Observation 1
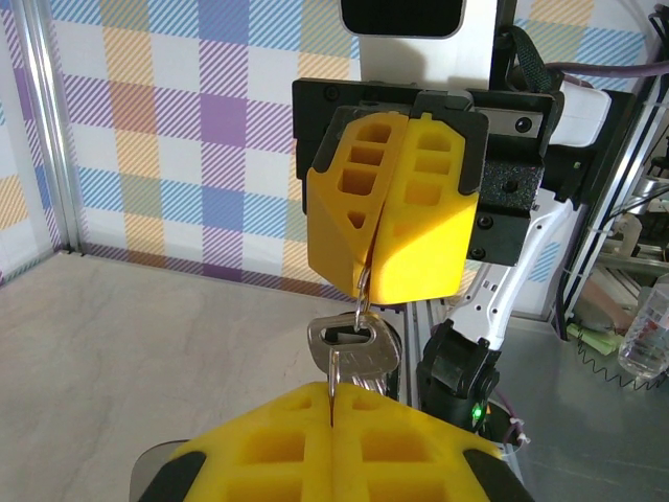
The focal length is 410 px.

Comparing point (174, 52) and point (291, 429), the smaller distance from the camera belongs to point (291, 429).
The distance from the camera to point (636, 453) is 554 mm.
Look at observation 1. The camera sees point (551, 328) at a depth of 803 mm.
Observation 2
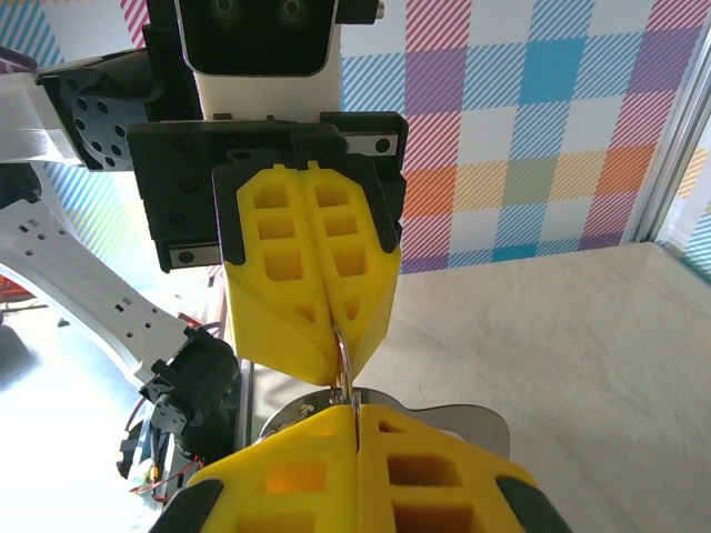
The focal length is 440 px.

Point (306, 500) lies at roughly 60 mm from the camera.
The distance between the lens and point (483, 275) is 726 mm.
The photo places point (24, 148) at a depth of 280 mm.
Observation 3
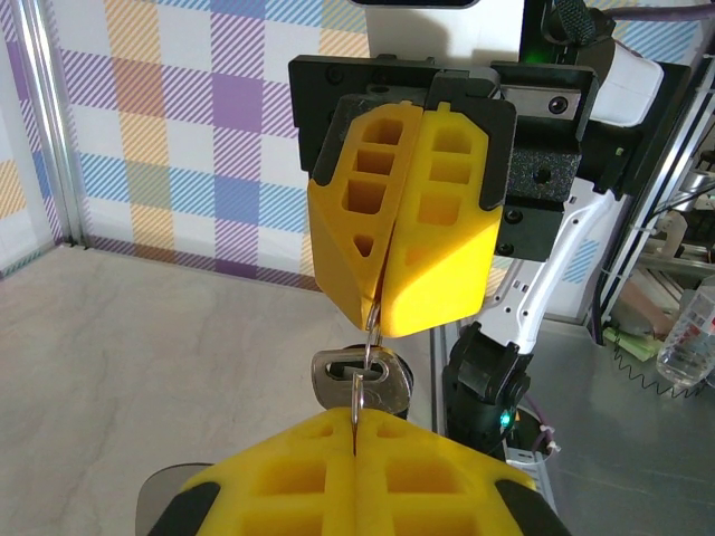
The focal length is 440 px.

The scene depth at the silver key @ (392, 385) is 109 mm.
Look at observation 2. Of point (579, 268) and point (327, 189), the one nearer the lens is point (327, 189).
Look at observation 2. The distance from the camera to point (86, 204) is 655 mm.
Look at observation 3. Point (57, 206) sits 847 mm from the camera.
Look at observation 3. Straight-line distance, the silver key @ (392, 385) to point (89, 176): 925 mm.
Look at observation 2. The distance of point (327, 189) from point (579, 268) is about 714 mm.
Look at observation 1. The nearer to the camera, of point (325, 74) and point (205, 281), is point (325, 74).
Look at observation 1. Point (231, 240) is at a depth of 867 mm.
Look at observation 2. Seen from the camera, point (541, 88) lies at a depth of 642 mm.
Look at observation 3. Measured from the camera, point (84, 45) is 730 mm away.
